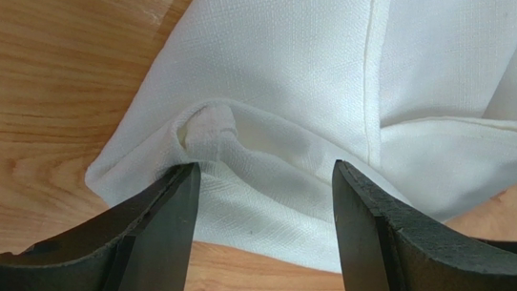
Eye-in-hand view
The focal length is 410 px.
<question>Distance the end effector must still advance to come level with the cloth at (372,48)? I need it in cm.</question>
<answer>5.8 cm.</answer>
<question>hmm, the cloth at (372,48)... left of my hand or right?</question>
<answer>Right.</answer>
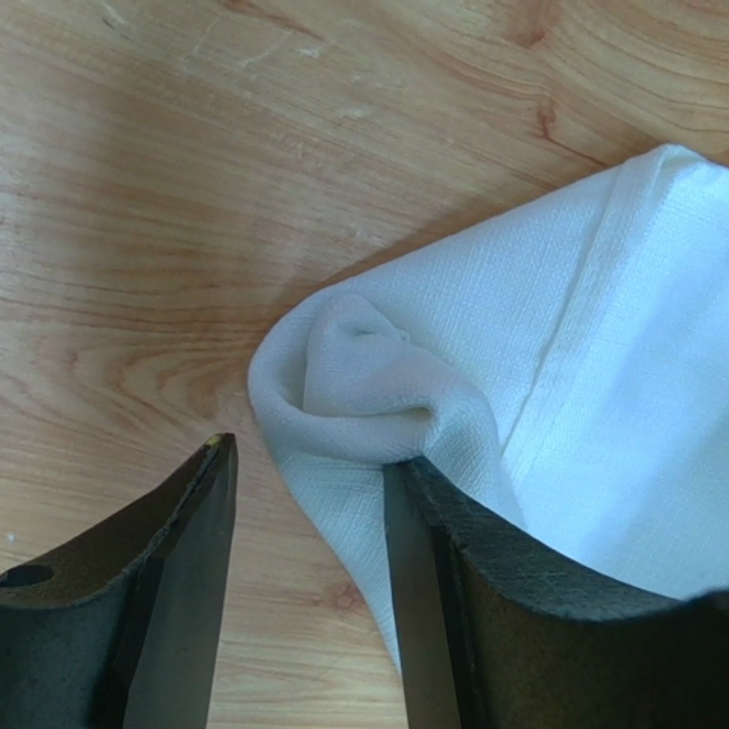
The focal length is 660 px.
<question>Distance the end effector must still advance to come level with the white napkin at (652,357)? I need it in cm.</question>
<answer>4.2 cm.</answer>
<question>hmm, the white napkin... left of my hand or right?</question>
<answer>Right.</answer>
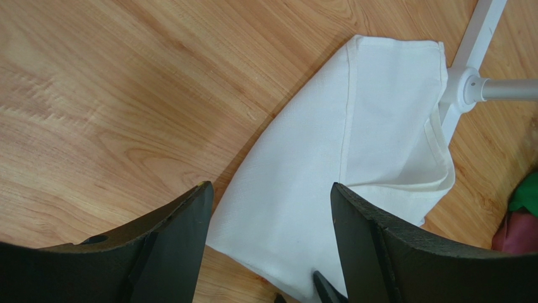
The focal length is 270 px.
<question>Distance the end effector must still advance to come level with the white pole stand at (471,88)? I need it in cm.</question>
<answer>19.1 cm.</answer>
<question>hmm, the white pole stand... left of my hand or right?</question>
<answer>Right.</answer>
